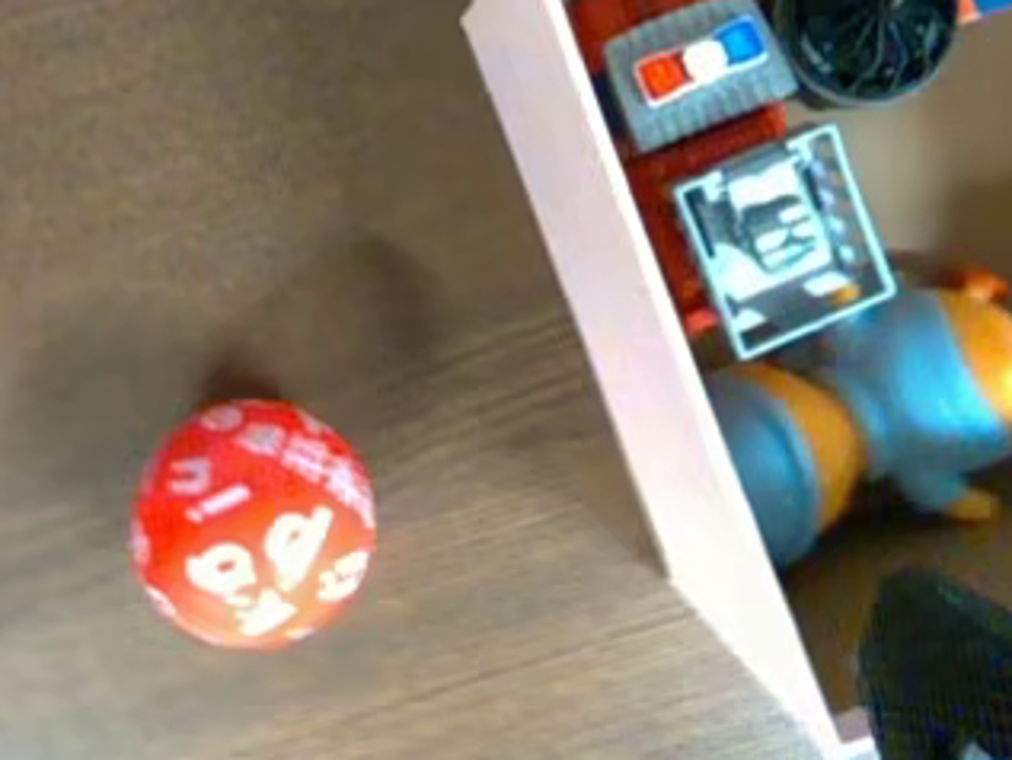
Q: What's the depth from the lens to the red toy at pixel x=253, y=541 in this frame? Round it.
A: Roughly 25 centimeters from the viewpoint.
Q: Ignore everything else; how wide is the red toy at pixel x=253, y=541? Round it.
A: Around 6 centimeters, I'd say.
